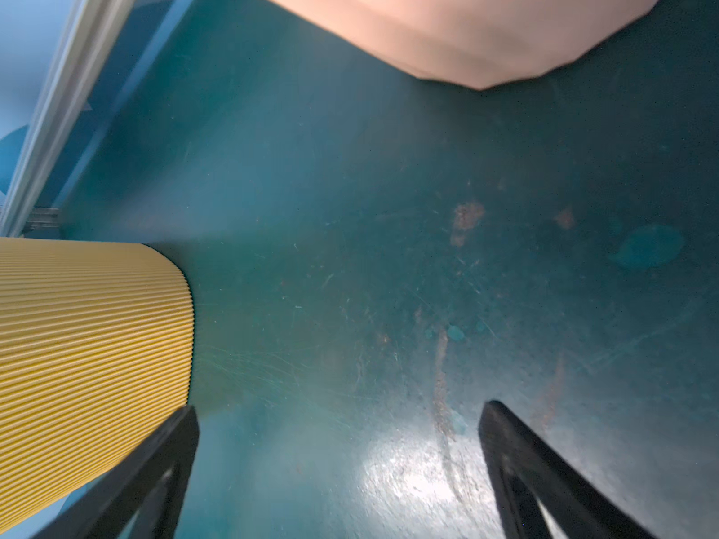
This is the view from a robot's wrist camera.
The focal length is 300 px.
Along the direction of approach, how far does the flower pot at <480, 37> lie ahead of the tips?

Approx. 4.5 cm.

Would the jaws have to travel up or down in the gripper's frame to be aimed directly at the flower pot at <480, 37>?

It's up in the gripper's frame.

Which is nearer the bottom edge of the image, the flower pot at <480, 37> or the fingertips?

The fingertips are closer to the bottom edge than the flower pot at <480, 37>.

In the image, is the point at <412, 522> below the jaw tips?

Yes.

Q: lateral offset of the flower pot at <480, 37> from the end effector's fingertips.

From here, 4.6 cm to the right.

